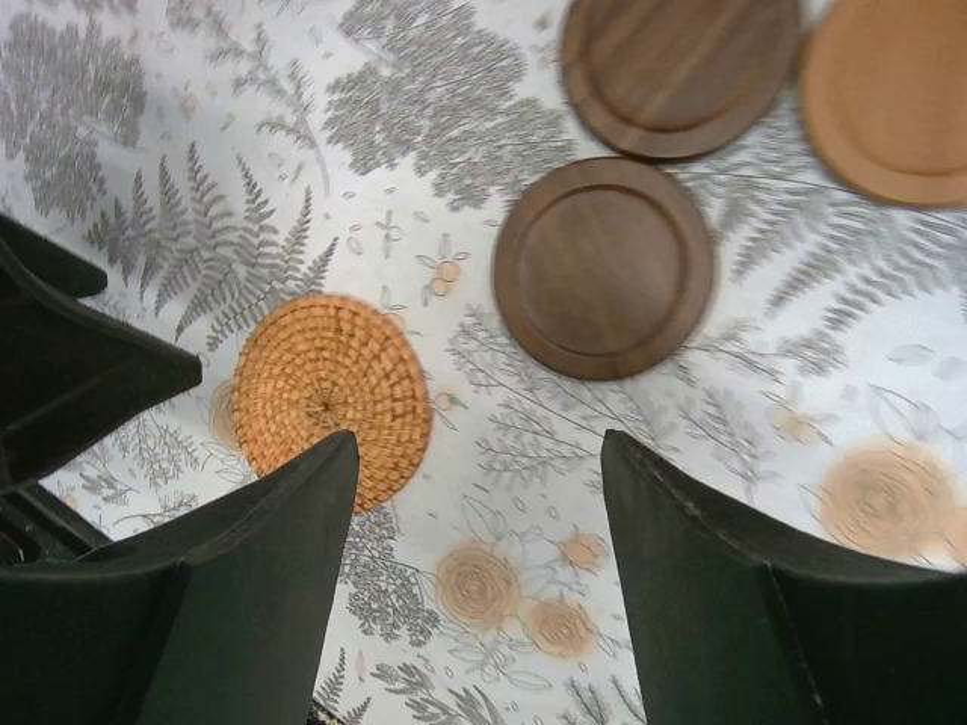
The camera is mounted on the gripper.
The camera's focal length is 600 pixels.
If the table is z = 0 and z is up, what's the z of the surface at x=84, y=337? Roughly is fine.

approximately 11cm

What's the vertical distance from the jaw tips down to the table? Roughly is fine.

approximately 11cm

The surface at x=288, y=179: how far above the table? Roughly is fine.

approximately 0cm

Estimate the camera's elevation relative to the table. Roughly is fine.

approximately 25cm

